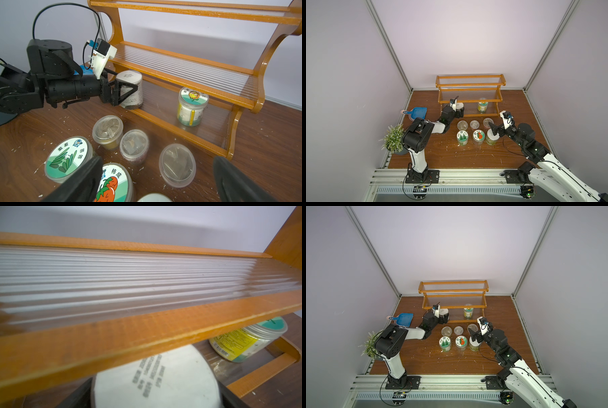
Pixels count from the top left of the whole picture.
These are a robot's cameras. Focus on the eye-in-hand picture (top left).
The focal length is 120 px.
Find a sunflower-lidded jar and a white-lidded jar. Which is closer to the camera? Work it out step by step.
Sunflower-lidded jar: at (192, 108), depth ≈ 33.3 cm
White-lidded jar: at (130, 77), depth ≈ 40.0 cm
Compare the depths: 33.3 < 40.0
Closer: sunflower-lidded jar
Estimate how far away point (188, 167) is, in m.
0.258
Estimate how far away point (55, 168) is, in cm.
23.6
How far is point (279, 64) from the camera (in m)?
0.415
